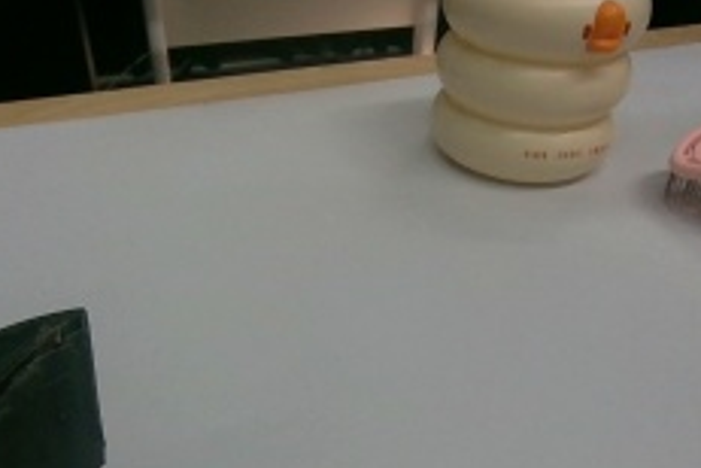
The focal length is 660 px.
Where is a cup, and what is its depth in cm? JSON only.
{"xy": [547, 10], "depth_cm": 29.8}
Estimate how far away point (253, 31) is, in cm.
168.0
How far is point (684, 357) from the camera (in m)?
0.253
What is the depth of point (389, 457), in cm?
21.0
